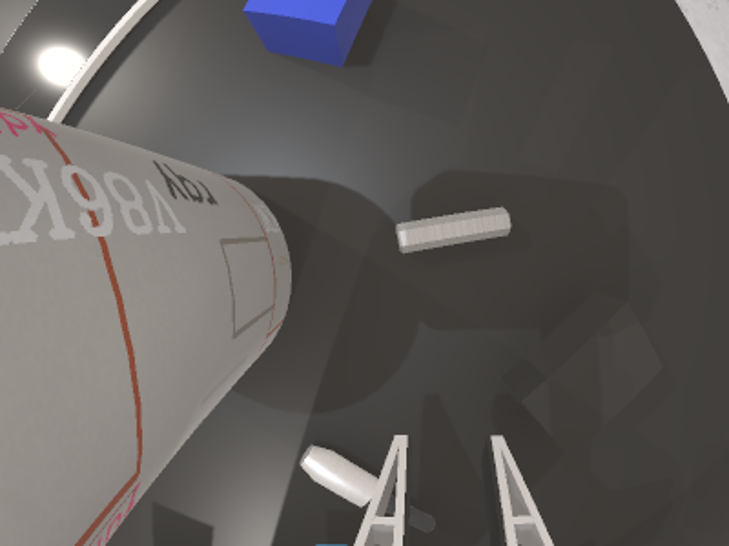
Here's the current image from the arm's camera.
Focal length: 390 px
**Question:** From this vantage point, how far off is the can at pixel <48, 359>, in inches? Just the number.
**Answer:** 1

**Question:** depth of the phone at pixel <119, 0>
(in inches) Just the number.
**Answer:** 4

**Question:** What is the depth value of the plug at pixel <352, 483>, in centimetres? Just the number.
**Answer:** 12

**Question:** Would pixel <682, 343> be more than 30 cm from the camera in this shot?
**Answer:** nope

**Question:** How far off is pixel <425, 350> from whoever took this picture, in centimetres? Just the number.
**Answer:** 12

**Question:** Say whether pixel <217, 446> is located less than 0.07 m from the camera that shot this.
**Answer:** nope

